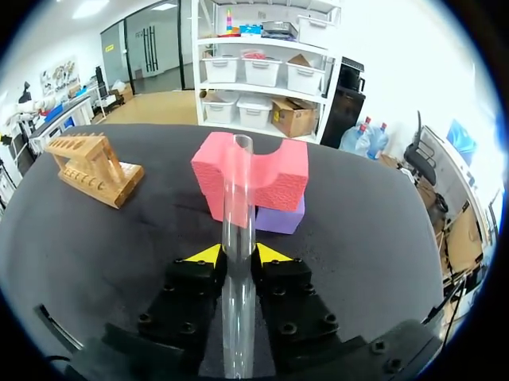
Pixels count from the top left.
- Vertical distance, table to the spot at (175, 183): 0.000 m
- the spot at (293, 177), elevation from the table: 0.076 m
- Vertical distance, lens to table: 0.150 m
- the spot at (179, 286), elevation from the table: 0.071 m
